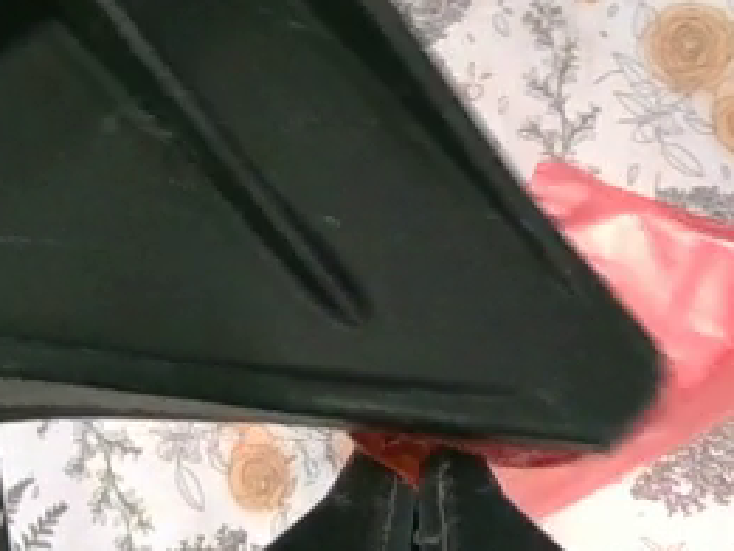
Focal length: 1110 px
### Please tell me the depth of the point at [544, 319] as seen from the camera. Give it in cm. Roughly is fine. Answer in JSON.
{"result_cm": 12}

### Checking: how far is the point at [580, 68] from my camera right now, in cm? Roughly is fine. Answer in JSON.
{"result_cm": 47}

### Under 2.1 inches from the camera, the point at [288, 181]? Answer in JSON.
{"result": false}

